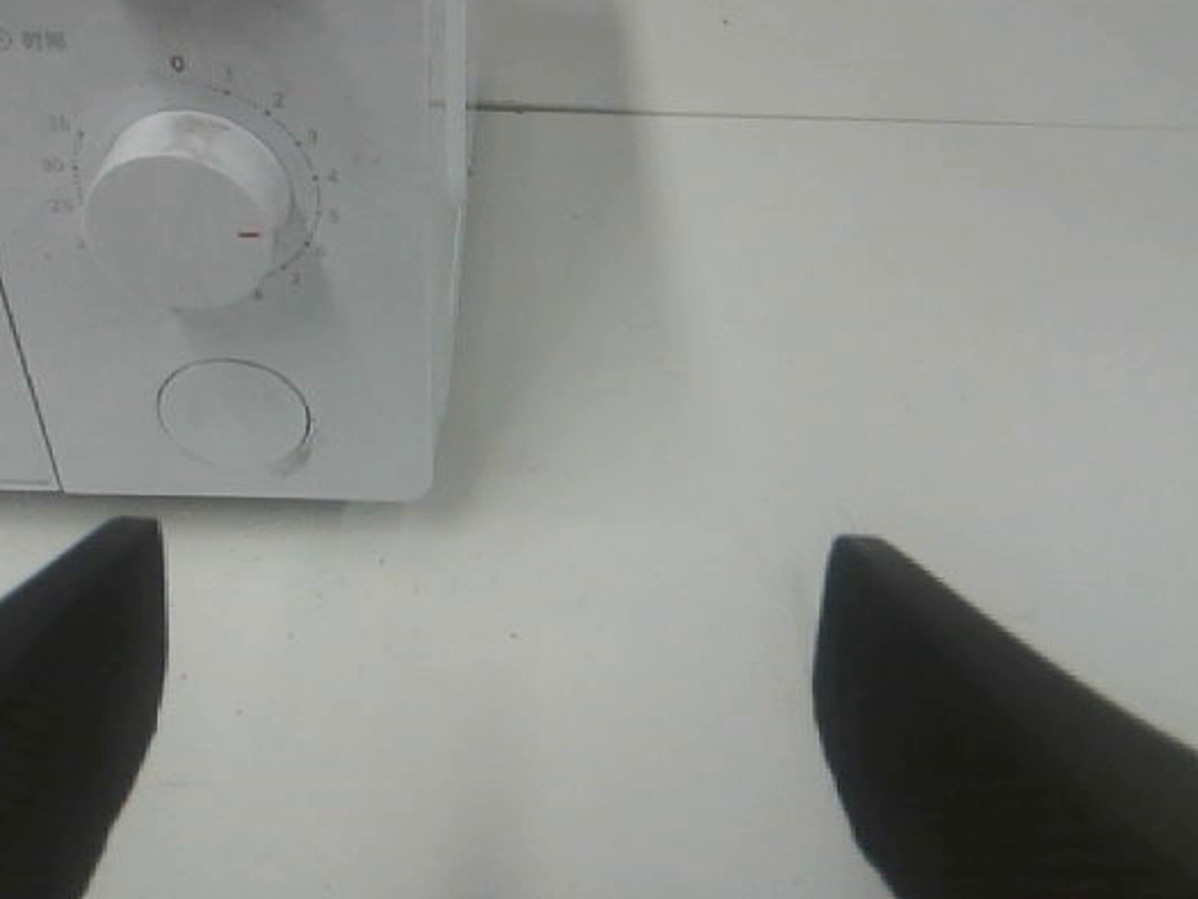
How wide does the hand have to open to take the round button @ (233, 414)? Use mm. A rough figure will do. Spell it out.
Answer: thirty-five millimetres
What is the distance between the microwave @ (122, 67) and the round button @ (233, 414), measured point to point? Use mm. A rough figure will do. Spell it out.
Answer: ninety millimetres
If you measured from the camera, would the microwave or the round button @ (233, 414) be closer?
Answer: the microwave
